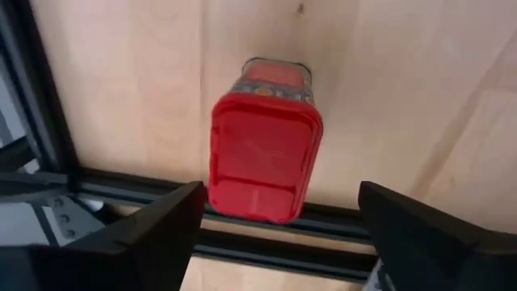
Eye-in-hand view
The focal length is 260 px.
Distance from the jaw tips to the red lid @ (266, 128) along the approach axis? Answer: approximately 0.8 cm
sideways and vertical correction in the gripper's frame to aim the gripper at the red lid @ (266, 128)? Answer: 0.7 cm left / 2.6 cm up
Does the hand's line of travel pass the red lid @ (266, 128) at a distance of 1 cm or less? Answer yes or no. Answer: no
